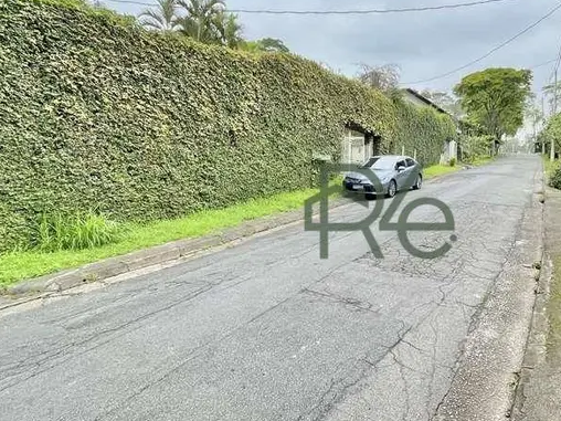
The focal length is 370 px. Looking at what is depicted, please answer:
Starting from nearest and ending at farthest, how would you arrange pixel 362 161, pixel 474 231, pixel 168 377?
pixel 168 377, pixel 474 231, pixel 362 161

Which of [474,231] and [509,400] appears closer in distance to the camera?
[509,400]

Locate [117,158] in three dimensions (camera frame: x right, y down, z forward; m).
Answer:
(-2.83, -1.01, 7.43)

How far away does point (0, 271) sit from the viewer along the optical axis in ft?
18.2

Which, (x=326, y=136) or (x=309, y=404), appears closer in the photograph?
(x=309, y=404)

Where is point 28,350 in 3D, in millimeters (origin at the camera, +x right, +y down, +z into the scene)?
(-2089, 1177, 3810)

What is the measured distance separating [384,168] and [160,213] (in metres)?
7.13

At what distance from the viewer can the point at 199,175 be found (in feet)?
29.2

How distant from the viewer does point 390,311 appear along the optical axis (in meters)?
3.84

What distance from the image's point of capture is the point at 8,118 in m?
6.02

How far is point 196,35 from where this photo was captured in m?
12.6

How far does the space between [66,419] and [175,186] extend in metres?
6.02

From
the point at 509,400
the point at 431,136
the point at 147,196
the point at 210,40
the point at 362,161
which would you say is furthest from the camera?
the point at 431,136

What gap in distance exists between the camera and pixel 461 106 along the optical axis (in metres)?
42.0

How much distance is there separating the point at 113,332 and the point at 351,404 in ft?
8.12

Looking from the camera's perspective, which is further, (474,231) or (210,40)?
(210,40)

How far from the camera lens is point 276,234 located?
7697mm

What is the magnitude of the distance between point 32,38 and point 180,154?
3.05 m

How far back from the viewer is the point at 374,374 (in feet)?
9.32

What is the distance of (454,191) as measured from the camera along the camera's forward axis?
12.2 meters

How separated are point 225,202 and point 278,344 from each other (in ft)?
21.4

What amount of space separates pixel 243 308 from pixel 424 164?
63.8ft

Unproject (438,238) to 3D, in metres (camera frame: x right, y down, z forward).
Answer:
(2.95, 0.49, 6.38)
